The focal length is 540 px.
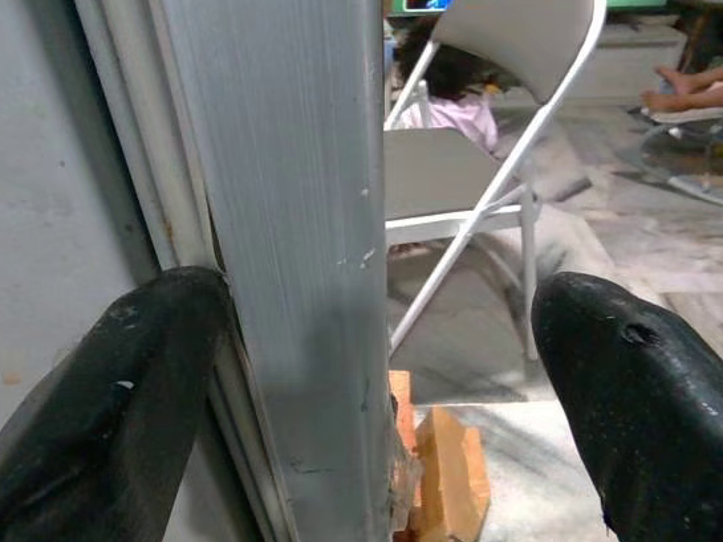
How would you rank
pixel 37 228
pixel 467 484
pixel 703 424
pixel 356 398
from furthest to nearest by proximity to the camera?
pixel 467 484 → pixel 356 398 → pixel 37 228 → pixel 703 424

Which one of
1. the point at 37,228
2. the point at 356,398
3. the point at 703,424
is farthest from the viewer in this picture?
the point at 356,398

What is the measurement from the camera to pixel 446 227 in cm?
84.1

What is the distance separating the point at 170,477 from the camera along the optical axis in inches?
3.01

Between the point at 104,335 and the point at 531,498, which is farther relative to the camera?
the point at 531,498

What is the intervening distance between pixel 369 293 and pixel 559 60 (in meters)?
0.785

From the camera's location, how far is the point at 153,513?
7.2 cm

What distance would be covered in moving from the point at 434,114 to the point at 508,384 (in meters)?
0.554

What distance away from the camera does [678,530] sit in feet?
0.211

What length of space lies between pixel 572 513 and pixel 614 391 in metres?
0.894

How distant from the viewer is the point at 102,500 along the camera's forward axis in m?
0.060

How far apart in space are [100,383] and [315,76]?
5.0cm

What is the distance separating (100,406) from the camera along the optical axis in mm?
62

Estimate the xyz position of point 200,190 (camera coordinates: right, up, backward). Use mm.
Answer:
(-27, 13, -88)

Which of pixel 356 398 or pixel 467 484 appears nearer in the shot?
pixel 356 398

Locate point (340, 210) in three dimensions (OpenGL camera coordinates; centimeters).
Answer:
(-0.4, 1.1, -9.5)

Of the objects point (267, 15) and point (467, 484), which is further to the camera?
point (467, 484)

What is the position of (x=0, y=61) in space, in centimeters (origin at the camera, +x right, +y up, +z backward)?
(-5.2, 3.0, -7.6)

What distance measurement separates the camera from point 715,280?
3.879ft

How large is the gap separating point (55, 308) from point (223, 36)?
59 mm

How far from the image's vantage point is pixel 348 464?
0.140m

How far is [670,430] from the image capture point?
6.6 cm
